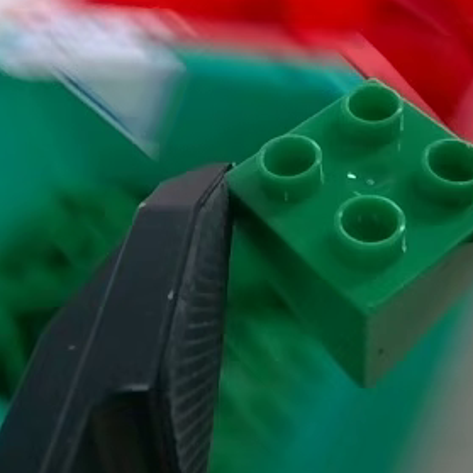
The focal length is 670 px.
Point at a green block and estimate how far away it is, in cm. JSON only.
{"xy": [373, 200], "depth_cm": 9.0}
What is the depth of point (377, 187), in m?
0.097
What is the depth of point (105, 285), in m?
0.067
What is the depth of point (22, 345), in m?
0.198
